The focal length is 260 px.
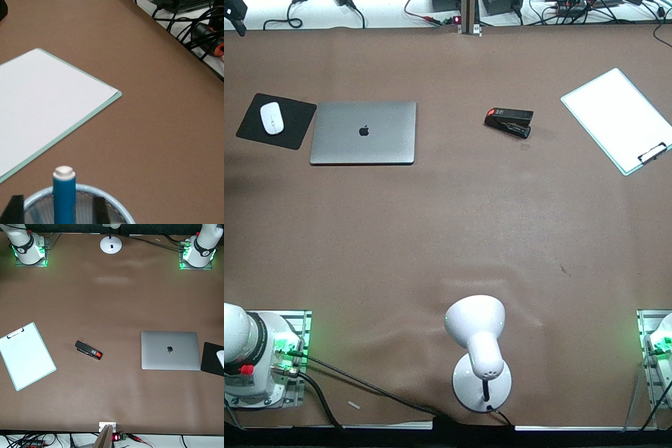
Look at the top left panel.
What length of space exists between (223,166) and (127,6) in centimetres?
52.5

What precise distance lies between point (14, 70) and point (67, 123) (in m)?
0.173

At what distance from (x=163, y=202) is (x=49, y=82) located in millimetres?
266

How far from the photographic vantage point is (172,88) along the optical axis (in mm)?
447

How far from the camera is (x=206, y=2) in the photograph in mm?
725

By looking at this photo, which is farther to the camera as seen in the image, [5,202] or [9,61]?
[9,61]

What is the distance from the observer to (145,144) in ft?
1.147

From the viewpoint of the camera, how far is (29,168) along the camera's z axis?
30.6 centimetres

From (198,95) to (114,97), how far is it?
0.133 meters

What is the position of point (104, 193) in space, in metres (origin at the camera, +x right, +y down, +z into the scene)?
(-0.006, 0.056, 0.180)

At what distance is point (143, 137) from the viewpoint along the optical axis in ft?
1.174

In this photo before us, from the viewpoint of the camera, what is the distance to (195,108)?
41.1 cm

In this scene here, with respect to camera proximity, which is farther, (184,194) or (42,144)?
(42,144)

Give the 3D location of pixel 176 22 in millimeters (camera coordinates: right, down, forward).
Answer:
(152, -214, 653)

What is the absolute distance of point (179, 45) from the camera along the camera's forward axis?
22.04 inches

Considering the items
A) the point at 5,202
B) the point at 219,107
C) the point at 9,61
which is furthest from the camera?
the point at 9,61

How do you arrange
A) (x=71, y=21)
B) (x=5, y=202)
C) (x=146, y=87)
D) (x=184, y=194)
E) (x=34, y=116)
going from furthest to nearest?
(x=71, y=21)
(x=146, y=87)
(x=34, y=116)
(x=184, y=194)
(x=5, y=202)

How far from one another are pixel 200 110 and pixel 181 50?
7.18 inches

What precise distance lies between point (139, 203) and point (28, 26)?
19.39 inches

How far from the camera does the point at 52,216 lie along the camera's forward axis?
19.1 centimetres

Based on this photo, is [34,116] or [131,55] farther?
[131,55]

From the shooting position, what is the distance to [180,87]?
44.9cm

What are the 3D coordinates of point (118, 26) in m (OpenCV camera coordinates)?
(0.015, -0.199, 0.618)
